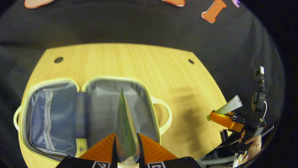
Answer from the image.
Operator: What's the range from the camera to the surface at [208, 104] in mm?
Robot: As far as I can tell, the surface at [208, 104] is 532 millimeters from the camera.
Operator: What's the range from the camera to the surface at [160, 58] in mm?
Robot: As far as I can tell, the surface at [160, 58] is 661 millimeters from the camera.
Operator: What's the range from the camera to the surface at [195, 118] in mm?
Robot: As far as I can tell, the surface at [195, 118] is 435 millimeters from the camera.
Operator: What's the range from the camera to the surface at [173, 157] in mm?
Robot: As far as I can tell, the surface at [173, 157] is 78 millimeters from the camera.
